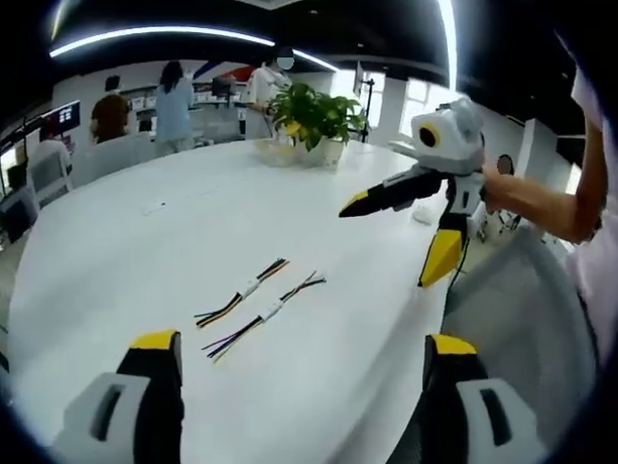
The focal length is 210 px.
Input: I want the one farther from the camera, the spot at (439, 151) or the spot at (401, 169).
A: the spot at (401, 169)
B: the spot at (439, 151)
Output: A
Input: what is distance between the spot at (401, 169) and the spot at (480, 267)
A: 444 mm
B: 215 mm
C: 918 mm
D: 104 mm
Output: C
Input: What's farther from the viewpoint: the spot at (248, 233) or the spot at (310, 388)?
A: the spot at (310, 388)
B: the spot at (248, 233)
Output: B
